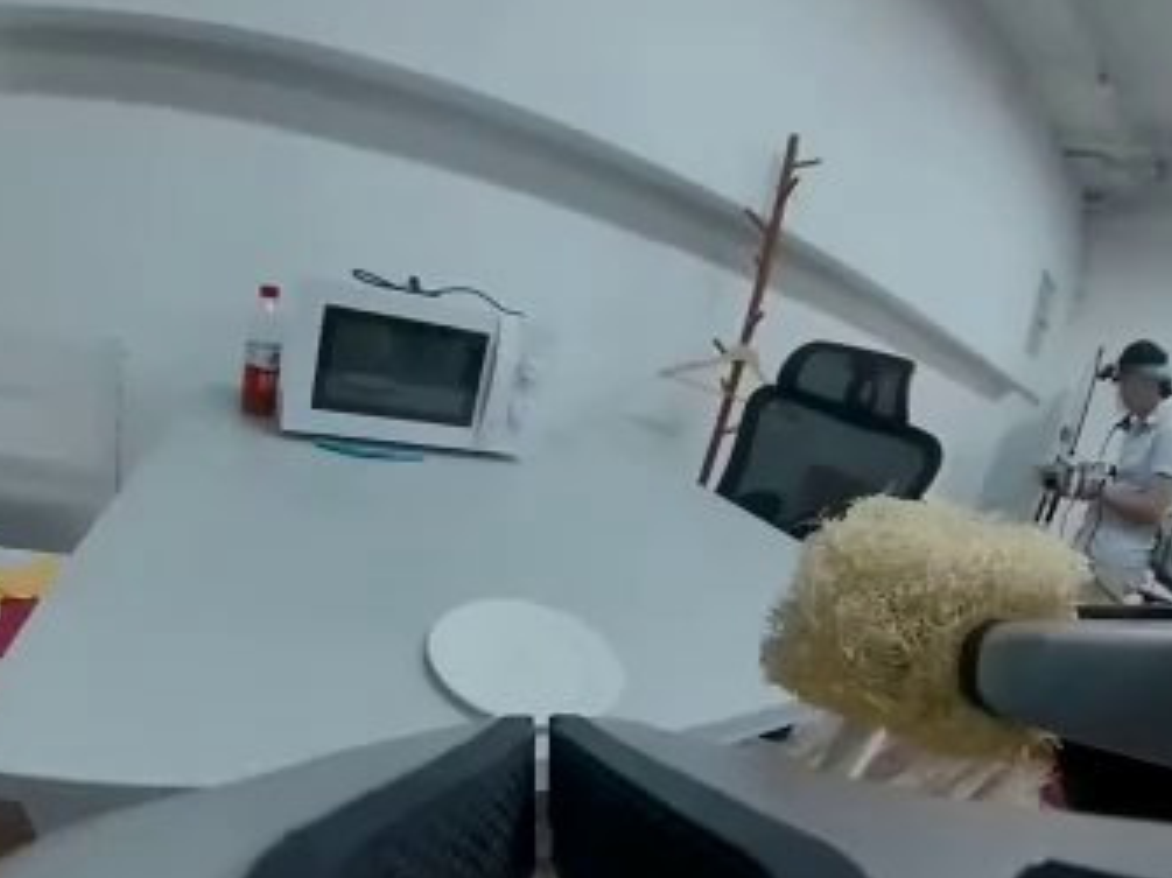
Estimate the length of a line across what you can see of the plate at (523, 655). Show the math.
Physical size ≈ 15.9 cm
Opposite edges: (424, 644), (624, 677)
Size in the image = √((624 − 424)² + (677 − 644)²) = 203 px
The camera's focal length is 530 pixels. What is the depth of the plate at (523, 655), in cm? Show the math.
Depth = focal length × physical size ÷ size in the image = 530 × 15.9 ÷ 203 = 41.5 cm
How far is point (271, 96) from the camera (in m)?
0.96
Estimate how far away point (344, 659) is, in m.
0.35
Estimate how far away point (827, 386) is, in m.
1.17
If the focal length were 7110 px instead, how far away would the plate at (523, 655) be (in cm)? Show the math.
Depth = focal length × physical size ÷ size in the image = 7110 × 15.9 ÷ 203 = 556.9 cm
